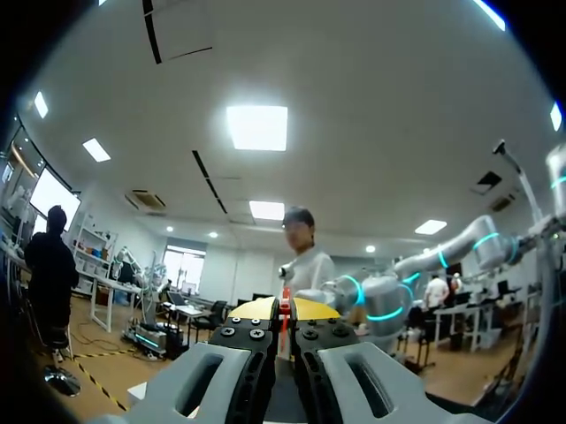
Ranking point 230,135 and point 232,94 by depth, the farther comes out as point 230,135.
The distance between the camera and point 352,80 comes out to 3.9 ft.
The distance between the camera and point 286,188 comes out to 8.9 ft.
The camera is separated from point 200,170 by 7.8 ft.
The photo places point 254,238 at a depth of 14.6 ft.
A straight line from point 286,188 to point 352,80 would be 5.8 ft long.
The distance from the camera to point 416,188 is 7.7 ft.
